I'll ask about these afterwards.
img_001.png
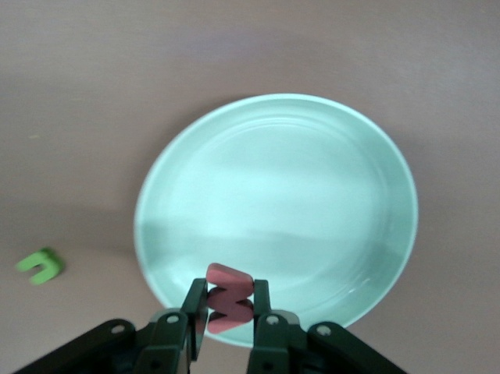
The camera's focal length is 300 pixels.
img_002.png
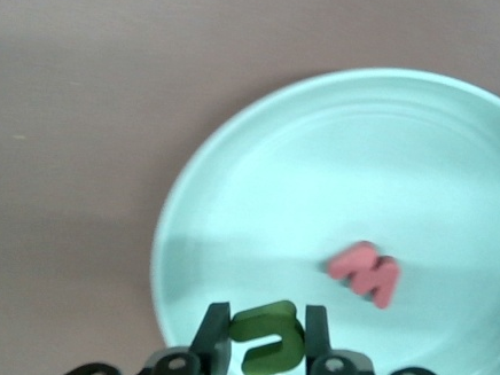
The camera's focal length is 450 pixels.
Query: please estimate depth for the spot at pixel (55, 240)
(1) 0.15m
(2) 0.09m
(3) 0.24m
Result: 3
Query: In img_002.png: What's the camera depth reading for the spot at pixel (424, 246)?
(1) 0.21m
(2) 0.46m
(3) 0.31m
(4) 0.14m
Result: 1
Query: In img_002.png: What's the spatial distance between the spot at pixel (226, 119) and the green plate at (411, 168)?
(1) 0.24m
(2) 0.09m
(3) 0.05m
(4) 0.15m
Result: 2
